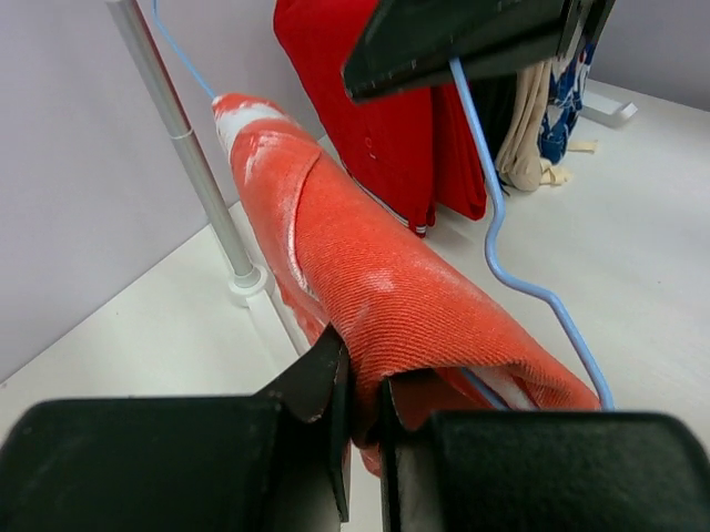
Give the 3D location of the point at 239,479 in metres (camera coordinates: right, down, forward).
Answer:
(-0.009, 0.015, 0.030)

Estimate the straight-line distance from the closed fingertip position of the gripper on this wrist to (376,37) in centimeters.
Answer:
10.5

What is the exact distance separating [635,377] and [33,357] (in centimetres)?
78.4

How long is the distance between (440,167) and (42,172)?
481 millimetres

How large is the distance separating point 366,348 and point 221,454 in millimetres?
73

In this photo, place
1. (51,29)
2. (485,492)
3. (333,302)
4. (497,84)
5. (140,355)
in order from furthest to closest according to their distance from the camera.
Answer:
(140,355) > (51,29) > (497,84) > (333,302) > (485,492)

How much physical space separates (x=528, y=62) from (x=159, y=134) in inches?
21.58

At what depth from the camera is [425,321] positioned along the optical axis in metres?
0.102

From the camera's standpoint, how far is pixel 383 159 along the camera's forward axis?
0.531m

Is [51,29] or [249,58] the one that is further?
[249,58]

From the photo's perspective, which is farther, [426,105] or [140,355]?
[140,355]

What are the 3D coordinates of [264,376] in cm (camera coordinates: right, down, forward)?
(-11.6, 13.2, 52.3)

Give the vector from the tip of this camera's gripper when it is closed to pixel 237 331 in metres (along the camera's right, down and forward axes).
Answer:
(-0.163, 0.067, 0.422)

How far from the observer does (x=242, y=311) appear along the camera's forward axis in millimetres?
589

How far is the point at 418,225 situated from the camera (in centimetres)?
56.4

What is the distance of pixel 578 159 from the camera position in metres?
0.602

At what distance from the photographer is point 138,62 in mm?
353

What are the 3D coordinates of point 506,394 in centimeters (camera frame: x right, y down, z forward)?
(4.0, 3.5, 11.9)

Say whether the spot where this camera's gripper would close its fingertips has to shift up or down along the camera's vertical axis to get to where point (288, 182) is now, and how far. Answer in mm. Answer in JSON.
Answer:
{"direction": "up", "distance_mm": 49}

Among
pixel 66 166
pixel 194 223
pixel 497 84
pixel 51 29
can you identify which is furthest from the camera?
pixel 194 223

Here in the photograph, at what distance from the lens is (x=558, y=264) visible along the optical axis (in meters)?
0.514

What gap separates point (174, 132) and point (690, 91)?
0.696m

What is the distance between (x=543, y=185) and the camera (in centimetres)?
59.0

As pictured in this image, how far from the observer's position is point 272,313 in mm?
553

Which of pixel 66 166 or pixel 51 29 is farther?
pixel 66 166

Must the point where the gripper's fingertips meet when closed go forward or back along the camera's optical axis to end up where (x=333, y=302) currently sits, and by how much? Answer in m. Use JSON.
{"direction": "back", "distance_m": 0.032}

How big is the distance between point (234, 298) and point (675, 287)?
52.9 cm
